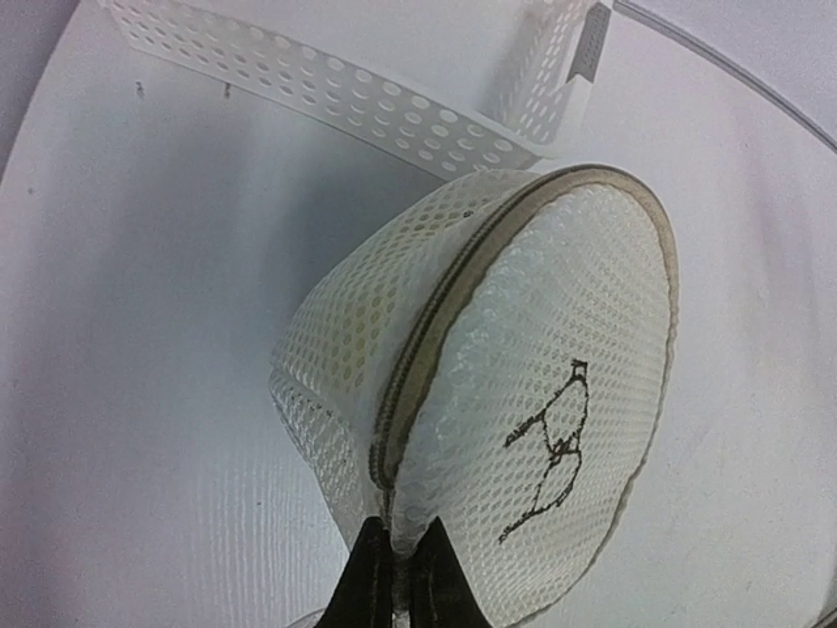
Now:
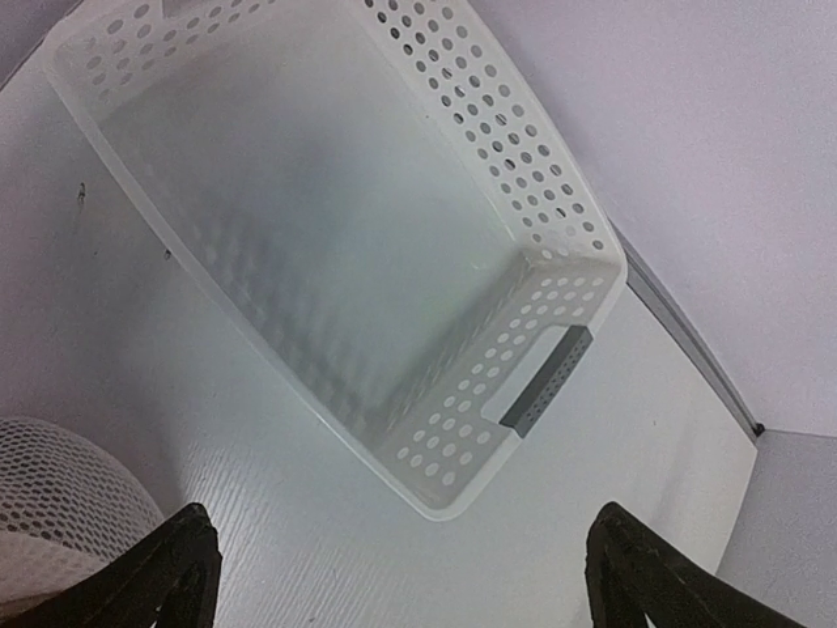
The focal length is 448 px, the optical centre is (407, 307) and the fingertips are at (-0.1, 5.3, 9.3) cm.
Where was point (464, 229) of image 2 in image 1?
out of view
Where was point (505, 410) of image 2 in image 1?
[567, 73]
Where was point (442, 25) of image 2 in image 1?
out of view
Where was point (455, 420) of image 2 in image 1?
[539, 101]
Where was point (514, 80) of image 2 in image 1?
out of view
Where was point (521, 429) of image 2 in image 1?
[585, 74]
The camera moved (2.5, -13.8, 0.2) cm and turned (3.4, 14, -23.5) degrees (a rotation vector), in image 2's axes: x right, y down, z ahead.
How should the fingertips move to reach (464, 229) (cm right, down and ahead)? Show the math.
In image 1: out of view, so can't triangulate
Estimated depth ~ 31.3 cm
Right of the camera = (x - centre x) * depth / focal length = (464 - 407) * 31.3 / 448 = 4.0 cm
Down from the camera = (y - centre y) * depth / focal length = (229 - 307) * 31.3 / 448 = -5.4 cm
From the fingertips = (right, down, depth) - fingertips = (4.0, -5.4, 31.3) - (-0.1, 5.3, 9.3) = (4.1, -10.7, 22.0) cm
If I closed now, would that point be between the fingertips? no
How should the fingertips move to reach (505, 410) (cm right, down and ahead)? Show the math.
In image 1: (567, 73)
Lens distortion: too large to triangulate
Estimated depth ~ 23.9 cm
Right of the camera ~ 5.4 cm
Down from the camera ~ 5.7 cm
From the fingertips = (right, down, depth) - fingertips = (5.4, 5.7, 23.9) - (-0.1, 5.3, 9.3) = (5.5, 0.4, 14.6) cm
If I closed now, would that point be between the fingertips? no
